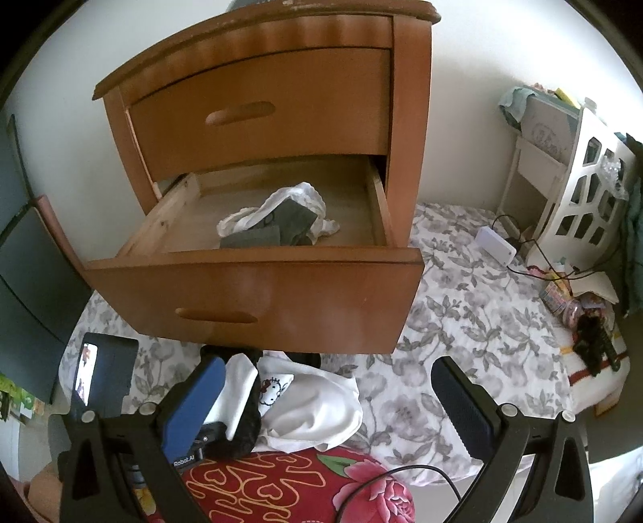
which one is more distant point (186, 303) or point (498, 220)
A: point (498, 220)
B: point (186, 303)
A

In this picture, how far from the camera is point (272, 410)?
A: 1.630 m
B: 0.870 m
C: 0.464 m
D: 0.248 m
D

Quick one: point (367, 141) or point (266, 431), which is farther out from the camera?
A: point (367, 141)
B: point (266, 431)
A

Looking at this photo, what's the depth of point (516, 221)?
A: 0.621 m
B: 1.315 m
A

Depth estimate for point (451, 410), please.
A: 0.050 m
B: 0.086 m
B

